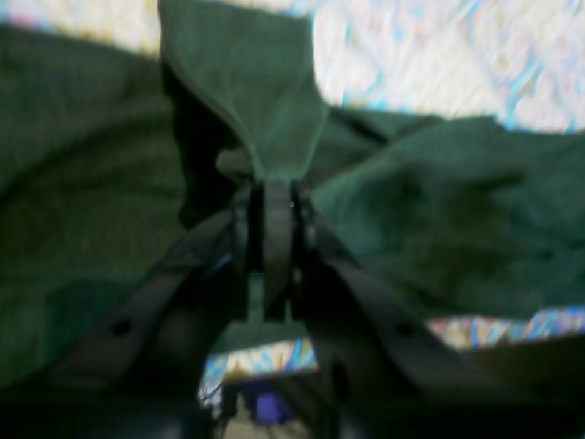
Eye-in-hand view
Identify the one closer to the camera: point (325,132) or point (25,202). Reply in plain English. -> In the comparison between point (325,132) and point (25,202), the closer to the camera is point (25,202).
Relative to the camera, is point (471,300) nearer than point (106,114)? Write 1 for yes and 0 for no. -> 0
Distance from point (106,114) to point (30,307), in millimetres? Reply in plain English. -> The actual distance between point (30,307) and point (106,114) is close to 102 mm.
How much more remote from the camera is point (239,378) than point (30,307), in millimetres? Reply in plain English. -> From the camera, point (239,378) is more distant than point (30,307) by 57 mm.
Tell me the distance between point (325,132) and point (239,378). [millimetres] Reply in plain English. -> A string stretched from point (325,132) to point (239,378) would measure 168 mm.
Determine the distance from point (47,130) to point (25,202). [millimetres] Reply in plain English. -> distance from point (47,130) to point (25,202) is roughly 37 mm
